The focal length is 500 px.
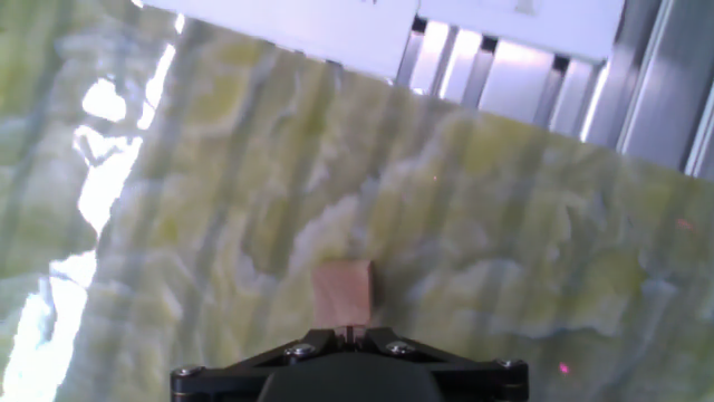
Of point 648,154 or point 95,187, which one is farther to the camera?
point 95,187

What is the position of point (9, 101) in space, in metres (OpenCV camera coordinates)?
(-0.206, -0.056, 0.296)

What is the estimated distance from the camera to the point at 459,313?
0.280 meters

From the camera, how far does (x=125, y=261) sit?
0.293 m

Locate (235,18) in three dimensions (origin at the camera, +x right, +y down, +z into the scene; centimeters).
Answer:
(-7.0, -10.0, 28.5)

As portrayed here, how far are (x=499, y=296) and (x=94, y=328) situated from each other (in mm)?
234

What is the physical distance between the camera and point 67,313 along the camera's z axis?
297mm

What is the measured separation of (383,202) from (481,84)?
0.276 ft

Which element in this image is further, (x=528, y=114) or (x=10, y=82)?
(x=10, y=82)

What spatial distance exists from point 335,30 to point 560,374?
226 millimetres

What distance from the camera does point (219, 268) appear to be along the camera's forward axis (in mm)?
290

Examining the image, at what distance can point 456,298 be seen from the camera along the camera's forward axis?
0.280 metres

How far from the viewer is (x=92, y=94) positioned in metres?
0.292

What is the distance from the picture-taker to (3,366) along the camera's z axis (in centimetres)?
30.1

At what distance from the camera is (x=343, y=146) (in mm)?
283

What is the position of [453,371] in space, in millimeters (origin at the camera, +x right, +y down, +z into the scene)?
(22, 40, 117)

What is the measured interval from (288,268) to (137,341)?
0.099 m

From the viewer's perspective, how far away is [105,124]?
0.959 ft

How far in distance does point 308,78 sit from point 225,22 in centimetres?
5.6

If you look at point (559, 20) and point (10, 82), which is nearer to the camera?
point (559, 20)

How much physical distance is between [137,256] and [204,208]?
0.159ft
